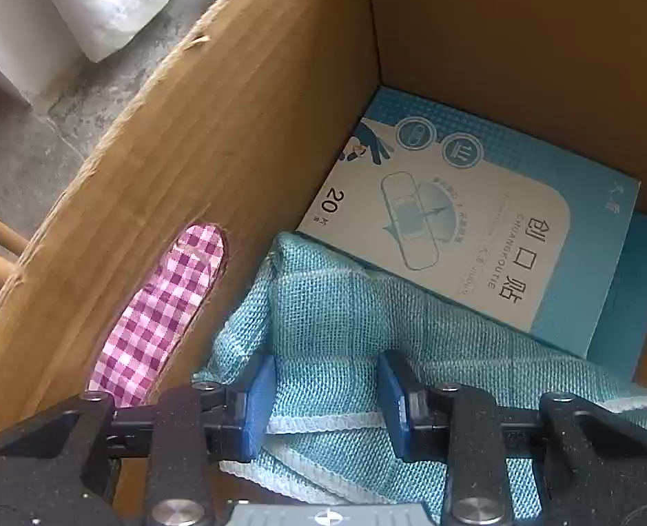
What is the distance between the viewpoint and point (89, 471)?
64 millimetres

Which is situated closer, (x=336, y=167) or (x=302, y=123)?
(x=302, y=123)

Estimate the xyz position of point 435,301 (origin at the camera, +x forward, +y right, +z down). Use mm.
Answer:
(157, 35, 12)

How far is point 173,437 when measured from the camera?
0.254 ft

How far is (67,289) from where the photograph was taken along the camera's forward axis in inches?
3.82

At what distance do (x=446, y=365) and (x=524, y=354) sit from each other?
2.4cm

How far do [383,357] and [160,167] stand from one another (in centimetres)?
7.4

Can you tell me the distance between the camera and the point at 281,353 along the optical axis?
0.149m

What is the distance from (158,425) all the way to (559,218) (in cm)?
13.6

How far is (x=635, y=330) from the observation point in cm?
15.4

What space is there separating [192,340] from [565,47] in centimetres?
13.5

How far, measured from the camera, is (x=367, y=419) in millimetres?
144

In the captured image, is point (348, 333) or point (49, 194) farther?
point (49, 194)

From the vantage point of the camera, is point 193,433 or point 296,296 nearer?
point 193,433

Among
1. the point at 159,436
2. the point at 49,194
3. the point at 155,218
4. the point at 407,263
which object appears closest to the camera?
the point at 159,436

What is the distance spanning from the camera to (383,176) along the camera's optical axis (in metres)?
0.176

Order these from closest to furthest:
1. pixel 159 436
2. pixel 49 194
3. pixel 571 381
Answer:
pixel 159 436, pixel 571 381, pixel 49 194

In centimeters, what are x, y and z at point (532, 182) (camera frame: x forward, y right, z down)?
(16.2, 7.1, -2.7)

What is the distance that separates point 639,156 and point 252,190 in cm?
12.3

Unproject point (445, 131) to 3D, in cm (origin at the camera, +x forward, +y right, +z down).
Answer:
(17.5, 4.3, -4.7)

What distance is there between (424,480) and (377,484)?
0.54 inches

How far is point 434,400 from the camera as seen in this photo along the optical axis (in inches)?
3.87

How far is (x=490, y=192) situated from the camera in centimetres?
16.5
